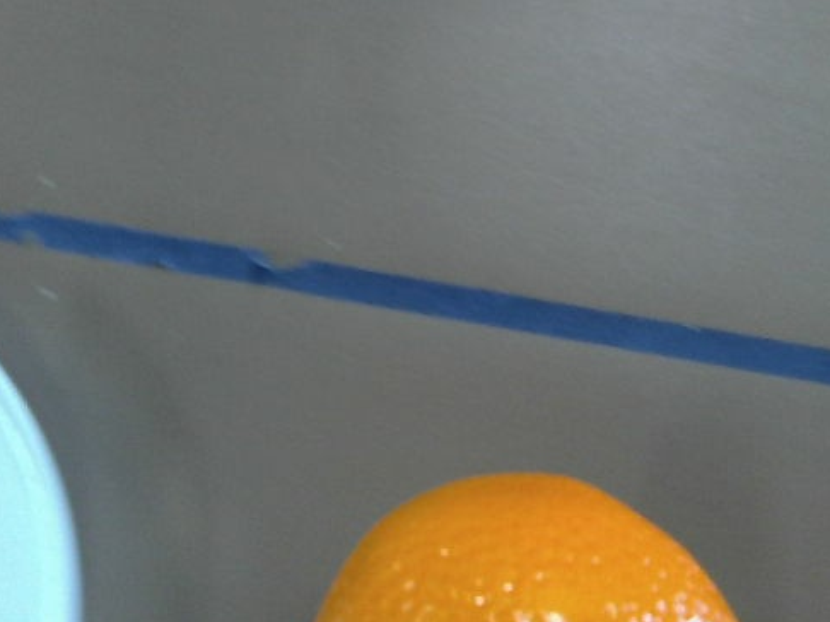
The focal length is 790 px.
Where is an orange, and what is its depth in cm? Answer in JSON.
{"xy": [497, 569], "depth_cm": 14.1}
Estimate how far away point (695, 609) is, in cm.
14.5
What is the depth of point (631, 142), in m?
0.232
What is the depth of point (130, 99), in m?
0.229
